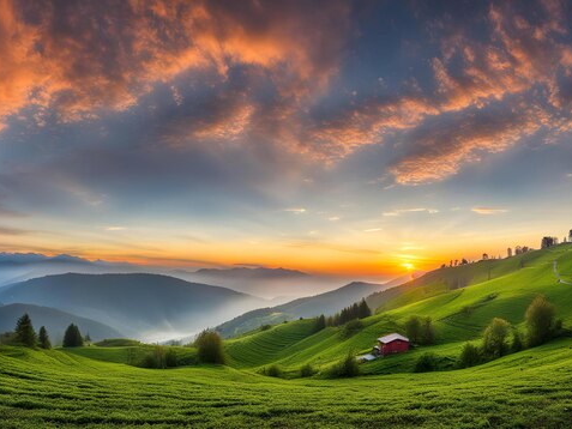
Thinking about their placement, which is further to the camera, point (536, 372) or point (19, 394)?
point (536, 372)

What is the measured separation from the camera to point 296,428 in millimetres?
26919

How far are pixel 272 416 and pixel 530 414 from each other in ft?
64.1

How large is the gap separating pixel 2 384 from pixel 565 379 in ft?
186

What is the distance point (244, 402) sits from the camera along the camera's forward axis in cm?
3465

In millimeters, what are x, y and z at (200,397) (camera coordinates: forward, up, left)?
(36829, -19178, 9114)

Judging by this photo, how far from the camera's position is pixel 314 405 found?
3378 cm

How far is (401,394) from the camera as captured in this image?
39779mm

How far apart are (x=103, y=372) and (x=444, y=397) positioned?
54.5m

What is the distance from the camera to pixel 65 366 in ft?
204

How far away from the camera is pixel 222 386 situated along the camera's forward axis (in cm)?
4803

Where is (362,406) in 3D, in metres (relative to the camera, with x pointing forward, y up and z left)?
(32.63, -17.14, -6.65)

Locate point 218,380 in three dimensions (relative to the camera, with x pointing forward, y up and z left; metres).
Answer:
(57.33, -26.98, 11.20)

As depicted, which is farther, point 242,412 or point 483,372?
point 483,372

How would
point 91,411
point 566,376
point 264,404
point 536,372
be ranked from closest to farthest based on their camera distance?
point 91,411 < point 264,404 < point 566,376 < point 536,372

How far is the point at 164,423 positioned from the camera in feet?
87.8

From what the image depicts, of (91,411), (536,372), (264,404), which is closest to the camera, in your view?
(91,411)

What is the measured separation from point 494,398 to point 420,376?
3953 cm

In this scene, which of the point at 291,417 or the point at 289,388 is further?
the point at 289,388

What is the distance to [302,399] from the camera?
3708 centimetres

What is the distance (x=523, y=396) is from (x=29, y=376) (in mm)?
51469

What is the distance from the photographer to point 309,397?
39.1 m

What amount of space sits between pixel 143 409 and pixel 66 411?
20.0 feet
